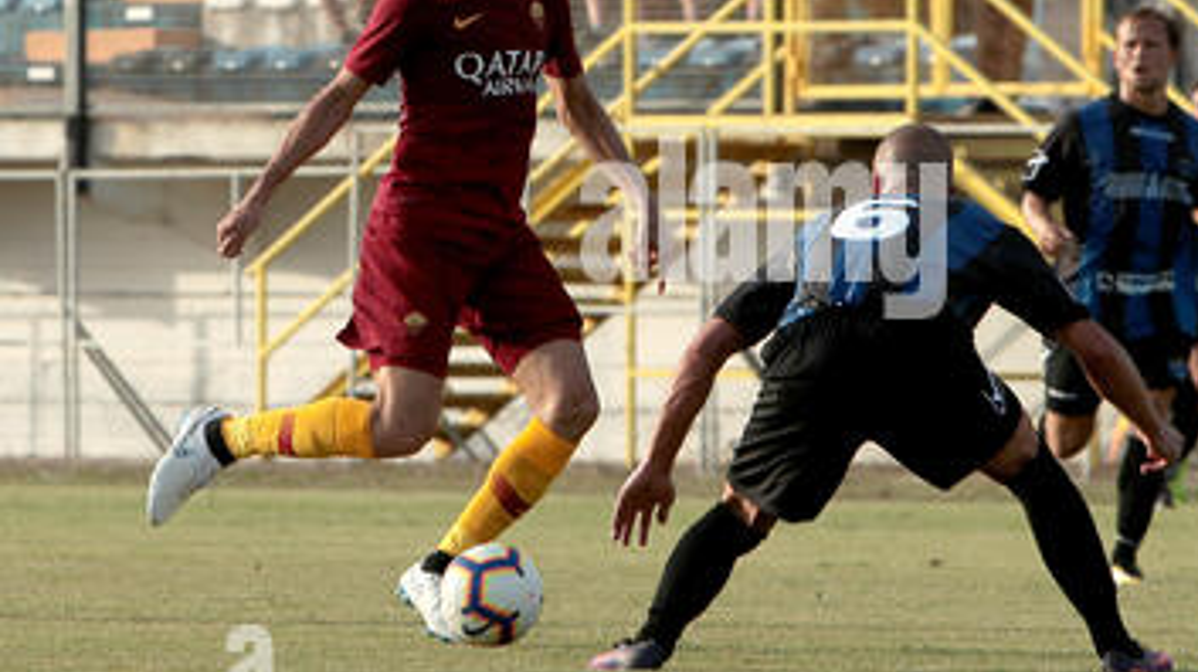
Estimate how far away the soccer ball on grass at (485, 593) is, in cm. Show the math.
Edge pixels: (492, 541), (491, 646)
Physical size ≈ 30.9 cm
Size in the image = √((492 - 491)² + (646 - 541)²) = 105 px
Focal length ≈ 3540 px
Depth = focal length × physical size / size in the image = 3540 × 30.9 / 105 = 1041.8 cm
